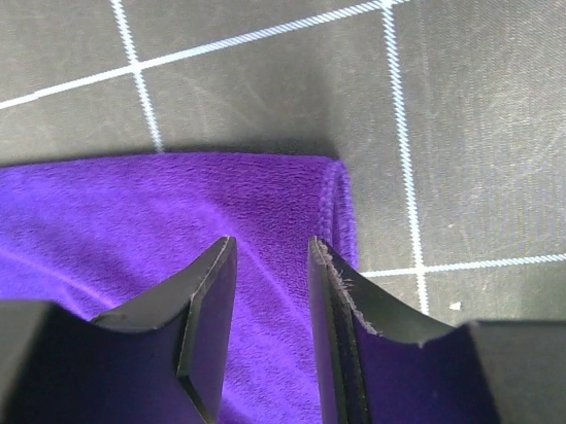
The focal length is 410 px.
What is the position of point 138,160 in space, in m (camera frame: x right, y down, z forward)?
(-0.065, -0.024, 0.181)

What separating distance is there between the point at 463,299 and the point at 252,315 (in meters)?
0.095

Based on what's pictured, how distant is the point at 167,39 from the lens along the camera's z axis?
0.163m

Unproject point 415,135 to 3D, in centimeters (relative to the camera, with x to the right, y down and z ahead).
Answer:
(5.2, -3.0, 15.7)

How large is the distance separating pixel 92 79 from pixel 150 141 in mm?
37

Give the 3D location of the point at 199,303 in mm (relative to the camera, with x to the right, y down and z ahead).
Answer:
(-18, 19, 86)

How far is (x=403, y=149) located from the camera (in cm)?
15.9

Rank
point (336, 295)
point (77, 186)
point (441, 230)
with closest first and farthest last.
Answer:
point (336, 295) → point (441, 230) → point (77, 186)

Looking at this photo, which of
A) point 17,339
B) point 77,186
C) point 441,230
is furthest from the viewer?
point 77,186

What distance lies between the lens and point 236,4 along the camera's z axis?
0.153 m

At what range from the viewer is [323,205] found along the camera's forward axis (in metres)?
0.161

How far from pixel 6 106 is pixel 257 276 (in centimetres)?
14.6

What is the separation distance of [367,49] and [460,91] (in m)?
0.037

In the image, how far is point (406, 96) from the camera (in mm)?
152

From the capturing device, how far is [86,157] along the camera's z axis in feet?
0.625

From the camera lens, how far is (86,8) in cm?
16.6

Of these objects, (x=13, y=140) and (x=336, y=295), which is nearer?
(x=336, y=295)

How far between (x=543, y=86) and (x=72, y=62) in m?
0.190

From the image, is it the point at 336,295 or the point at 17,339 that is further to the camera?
the point at 336,295

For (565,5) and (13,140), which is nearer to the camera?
(565,5)

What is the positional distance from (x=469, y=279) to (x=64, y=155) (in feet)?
0.638

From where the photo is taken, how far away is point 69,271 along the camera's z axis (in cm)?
19.8

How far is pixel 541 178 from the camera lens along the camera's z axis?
0.500 ft
